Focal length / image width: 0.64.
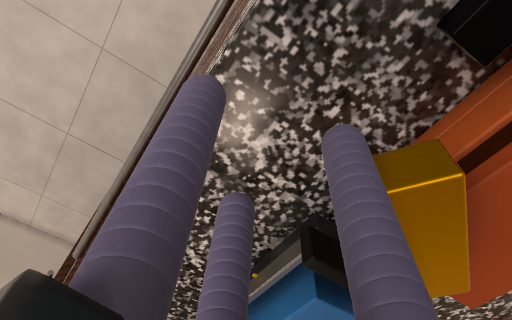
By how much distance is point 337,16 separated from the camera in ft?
0.612

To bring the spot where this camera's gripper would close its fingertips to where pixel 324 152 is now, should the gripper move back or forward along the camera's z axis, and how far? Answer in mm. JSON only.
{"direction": "back", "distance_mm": 18}

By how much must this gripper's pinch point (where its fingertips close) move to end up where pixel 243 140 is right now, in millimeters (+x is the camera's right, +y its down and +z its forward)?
(-11, -7, 96)

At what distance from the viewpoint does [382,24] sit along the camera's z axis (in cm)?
18.8

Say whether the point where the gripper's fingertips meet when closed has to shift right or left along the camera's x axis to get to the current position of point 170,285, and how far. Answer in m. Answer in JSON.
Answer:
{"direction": "left", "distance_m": 0.017}

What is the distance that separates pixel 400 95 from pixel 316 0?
8.1 centimetres

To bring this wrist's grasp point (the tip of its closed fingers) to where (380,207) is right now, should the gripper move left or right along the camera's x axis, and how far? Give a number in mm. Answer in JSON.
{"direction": "right", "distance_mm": 31}

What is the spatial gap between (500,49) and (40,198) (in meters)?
1.822

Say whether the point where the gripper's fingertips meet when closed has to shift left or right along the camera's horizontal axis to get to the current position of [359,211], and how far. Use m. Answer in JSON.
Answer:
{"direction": "right", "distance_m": 0.025}

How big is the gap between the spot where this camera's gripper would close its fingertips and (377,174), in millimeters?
52

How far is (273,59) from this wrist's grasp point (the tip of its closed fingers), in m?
0.083

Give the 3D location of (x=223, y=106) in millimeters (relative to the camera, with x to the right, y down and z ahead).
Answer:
(-11, -18, 113)

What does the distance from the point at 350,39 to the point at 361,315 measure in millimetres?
163

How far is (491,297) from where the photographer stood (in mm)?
229

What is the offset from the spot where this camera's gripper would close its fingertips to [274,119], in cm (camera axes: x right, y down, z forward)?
(1.0, -2.1, 8.5)

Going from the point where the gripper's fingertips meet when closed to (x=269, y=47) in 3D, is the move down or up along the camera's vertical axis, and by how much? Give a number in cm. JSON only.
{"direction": "up", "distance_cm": 6.0}

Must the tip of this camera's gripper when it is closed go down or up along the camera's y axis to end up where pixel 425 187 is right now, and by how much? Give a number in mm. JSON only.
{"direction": "down", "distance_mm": 18}

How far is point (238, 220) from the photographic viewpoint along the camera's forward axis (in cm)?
13.6

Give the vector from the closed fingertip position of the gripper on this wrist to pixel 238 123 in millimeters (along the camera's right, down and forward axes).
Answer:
(-14, -19, 89)

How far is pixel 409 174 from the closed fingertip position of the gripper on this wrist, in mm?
64
